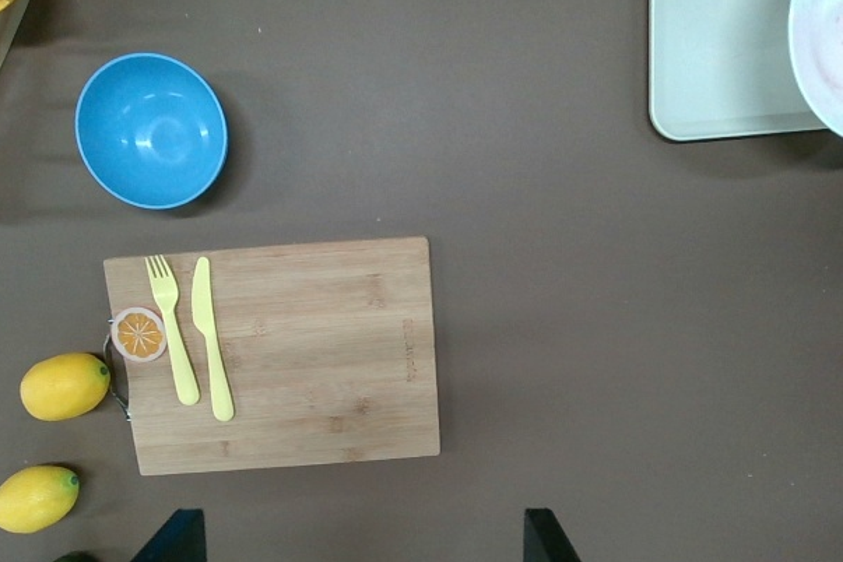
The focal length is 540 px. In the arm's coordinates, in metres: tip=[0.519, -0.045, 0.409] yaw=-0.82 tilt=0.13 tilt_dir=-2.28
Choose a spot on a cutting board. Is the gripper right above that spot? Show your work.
Cutting board: at (326, 323)
Where the gripper would land: (383, 291)
Offset right in the image ≈ -0.060 m
Offset up in the image ≈ -0.031 m
Image right, in the arm's axes = (cos(yaw), sin(yaw)) = (cos(-0.82), sin(-0.82)) = (0.682, -0.731)
Image up, in the arm's axes = (-sin(yaw), cos(yaw)) = (0.731, 0.682)
Move = offset right × image right + offset up × image up = -0.060 × (0.682, -0.731) + (-0.031) × (0.731, 0.682) = (-0.064, 0.023) m
New position = tip + move = (0.519, -0.045) + (-0.064, 0.023) = (0.455, -0.022) m
Length of the move = √((-0.064)² + 0.023²) = 0.068 m
Lined up (within 0.02 m)? 0.068 ≥ 0.02, so no
